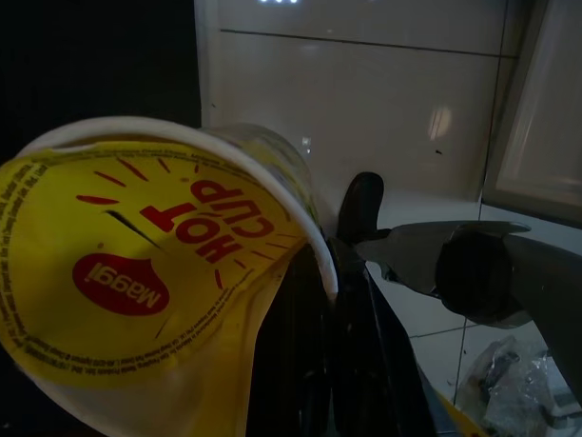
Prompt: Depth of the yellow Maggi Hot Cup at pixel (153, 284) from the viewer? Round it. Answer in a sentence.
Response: I'd say 12 centimeters.

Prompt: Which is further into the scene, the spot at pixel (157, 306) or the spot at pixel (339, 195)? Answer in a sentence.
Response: The spot at pixel (339, 195), it's more distant.

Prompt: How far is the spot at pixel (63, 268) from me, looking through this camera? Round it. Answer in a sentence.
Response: The camera is 9 centimeters from the spot at pixel (63, 268).

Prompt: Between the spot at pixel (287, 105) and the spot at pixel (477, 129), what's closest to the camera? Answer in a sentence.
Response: The spot at pixel (287, 105) is closer to the camera.

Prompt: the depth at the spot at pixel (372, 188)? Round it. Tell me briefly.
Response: Depth: 68 centimeters.

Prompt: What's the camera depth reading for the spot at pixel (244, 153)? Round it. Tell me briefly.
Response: Approximately 7 centimeters.

